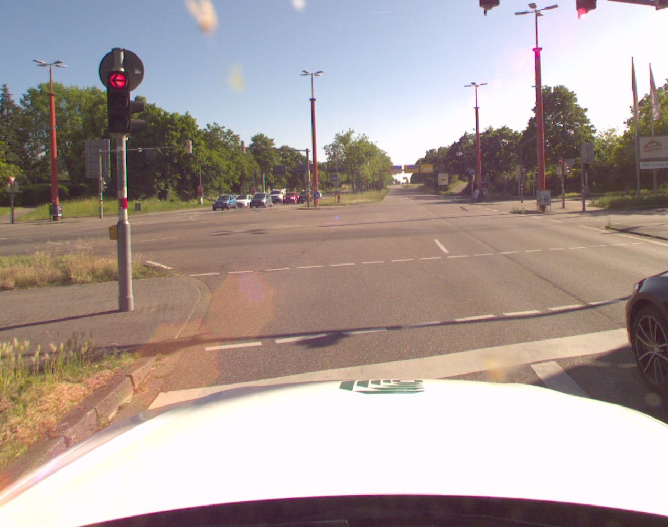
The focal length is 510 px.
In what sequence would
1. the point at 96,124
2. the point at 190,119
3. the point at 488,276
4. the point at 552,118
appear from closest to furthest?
the point at 488,276, the point at 552,118, the point at 190,119, the point at 96,124

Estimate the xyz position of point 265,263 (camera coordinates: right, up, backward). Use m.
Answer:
(-1.49, 0.05, -11.55)

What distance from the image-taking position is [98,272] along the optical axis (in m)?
10.2

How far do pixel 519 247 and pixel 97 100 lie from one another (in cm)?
8148

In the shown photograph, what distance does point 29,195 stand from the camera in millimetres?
59471

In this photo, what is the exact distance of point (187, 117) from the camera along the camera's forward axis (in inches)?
2605

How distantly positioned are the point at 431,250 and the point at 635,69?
2900cm

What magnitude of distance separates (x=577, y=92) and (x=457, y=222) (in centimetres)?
4979

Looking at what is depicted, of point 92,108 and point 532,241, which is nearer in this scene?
point 532,241

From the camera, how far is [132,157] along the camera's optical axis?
62.9m

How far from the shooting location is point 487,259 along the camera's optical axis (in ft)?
36.3

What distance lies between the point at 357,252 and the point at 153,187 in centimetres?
5765

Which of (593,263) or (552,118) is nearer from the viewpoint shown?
(593,263)

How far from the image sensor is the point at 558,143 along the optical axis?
64062 millimetres

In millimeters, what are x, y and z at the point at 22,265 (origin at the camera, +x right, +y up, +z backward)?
(-5701, 14, -10002)

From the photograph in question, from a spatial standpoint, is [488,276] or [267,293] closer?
[267,293]

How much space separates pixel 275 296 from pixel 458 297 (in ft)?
9.03

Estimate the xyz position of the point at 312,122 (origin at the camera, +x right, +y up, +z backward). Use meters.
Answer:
(-1.90, 13.22, -47.12)

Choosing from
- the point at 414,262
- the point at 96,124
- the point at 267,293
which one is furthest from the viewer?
the point at 96,124

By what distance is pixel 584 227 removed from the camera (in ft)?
58.5

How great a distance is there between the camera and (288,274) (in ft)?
32.8

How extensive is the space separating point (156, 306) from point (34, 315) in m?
1.50

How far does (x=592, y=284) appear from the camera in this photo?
7.87m
